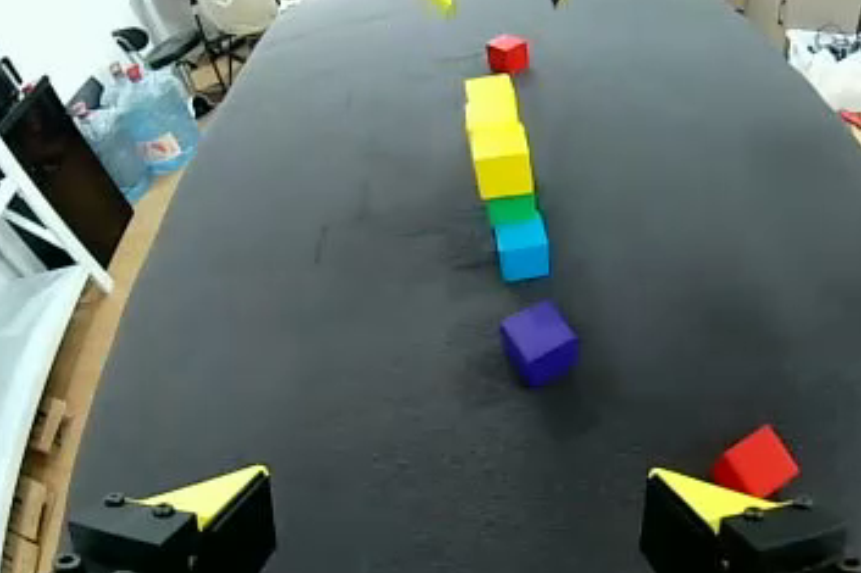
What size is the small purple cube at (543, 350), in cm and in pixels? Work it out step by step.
Physical span ~ 4.1 cm
Edge pixels: (524, 311), (557, 377)
Apparent span = sqrt((557 - 524)**2 + (377 - 311)**2) = 74 px
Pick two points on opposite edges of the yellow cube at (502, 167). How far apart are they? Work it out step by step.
Physical span ~ 4.1 cm
Edge pixels: (496, 125), (506, 195)
Apparent span = sqrt((506 - 496)**2 + (195 - 125)**2) = 71 px
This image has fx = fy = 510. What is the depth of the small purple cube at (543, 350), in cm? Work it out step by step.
Distance = focal length * physical span / apparent span = 510 * 4.1 / 74 = 28.3 cm
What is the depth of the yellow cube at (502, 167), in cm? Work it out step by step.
Distance = focal length * physical span / apparent span = 510 * 4.1 / 71 = 29.5 cm
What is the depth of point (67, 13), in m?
1.643
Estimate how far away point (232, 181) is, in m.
0.458
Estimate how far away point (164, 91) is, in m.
1.746
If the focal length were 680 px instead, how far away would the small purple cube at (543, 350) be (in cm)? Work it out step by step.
Distance = focal length * physical span / apparent span = 680 * 4.1 / 74 = 37.7 cm
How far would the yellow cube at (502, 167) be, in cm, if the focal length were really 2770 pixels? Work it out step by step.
Distance = focal length * physical span / apparent span = 2770 * 4.1 / 71 = 160.0 cm
